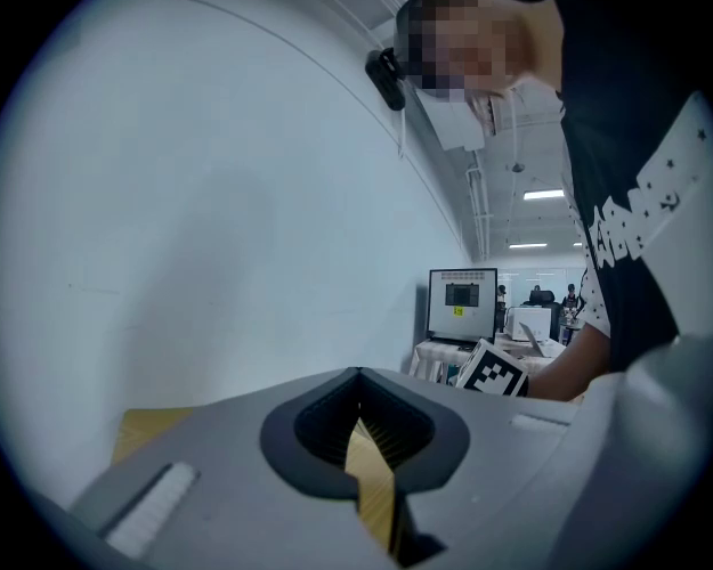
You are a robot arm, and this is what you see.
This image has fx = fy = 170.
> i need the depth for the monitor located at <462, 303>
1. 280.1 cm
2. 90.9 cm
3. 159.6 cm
2
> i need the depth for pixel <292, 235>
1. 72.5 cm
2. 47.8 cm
2
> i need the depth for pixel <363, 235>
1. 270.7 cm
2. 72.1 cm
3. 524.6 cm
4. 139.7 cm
2
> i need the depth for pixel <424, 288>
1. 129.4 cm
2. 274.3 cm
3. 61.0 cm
1
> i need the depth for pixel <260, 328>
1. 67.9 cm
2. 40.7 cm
2
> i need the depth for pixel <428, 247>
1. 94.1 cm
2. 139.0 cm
2
